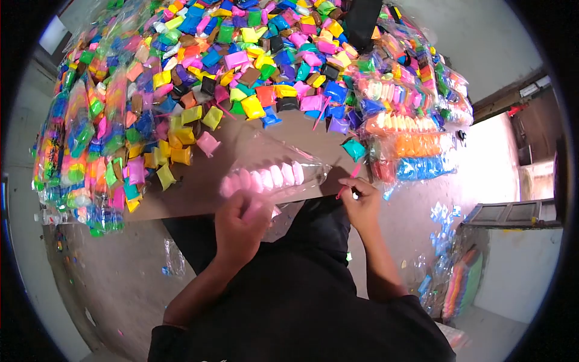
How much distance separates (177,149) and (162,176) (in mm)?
84

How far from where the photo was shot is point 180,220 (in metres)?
0.470

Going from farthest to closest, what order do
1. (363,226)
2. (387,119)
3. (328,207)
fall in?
(328,207) > (387,119) > (363,226)

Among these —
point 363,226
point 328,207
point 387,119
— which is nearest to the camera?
point 363,226

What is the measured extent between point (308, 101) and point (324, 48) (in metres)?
0.207

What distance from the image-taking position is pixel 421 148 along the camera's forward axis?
0.360 metres

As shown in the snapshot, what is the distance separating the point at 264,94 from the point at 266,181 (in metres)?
0.224

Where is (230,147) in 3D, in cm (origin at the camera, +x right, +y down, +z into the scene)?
(-14.7, -8.6, 46.8)

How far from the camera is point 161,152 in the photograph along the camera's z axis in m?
0.399

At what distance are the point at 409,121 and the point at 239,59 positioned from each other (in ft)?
1.638

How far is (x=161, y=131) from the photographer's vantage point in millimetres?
419

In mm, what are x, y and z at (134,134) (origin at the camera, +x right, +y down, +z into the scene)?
(-420, -128, 376)

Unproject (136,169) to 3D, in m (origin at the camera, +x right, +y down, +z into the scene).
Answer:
(-0.403, -0.027, 0.381)

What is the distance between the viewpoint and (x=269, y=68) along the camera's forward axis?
44.3cm

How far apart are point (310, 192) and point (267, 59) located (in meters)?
0.408

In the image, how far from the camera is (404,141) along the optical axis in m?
0.359

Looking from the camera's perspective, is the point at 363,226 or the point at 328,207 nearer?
the point at 363,226

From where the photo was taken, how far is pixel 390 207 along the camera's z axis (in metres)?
1.172

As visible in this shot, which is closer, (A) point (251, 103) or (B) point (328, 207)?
(A) point (251, 103)

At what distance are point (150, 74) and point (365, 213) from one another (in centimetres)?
67.8

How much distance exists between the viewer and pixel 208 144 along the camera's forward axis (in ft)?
1.448

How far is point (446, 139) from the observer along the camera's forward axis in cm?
37.2

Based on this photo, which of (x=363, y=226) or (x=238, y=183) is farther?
(x=238, y=183)
